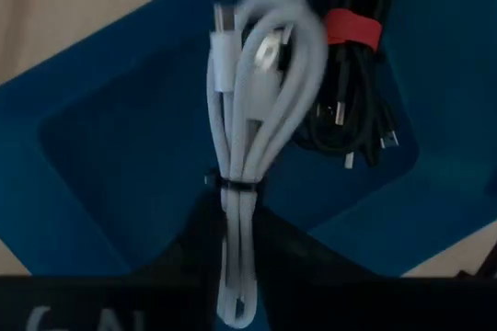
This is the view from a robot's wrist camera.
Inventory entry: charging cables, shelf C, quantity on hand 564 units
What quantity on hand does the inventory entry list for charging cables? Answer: The entry lists 564 units on hand.
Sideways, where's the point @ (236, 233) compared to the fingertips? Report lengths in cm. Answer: 0.2 centimeters left
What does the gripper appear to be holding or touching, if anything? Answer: A bundled white cable
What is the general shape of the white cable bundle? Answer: Long and narrow, with looped ends
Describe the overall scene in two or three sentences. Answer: A bundled white cable is in the foreground, above a blue tray-like surface with a recessed middle. Another bundle of dark cables with a red strap lies near the upper right. A pale surface shows at the corners, and dark gripper parts run along the bottom edge.
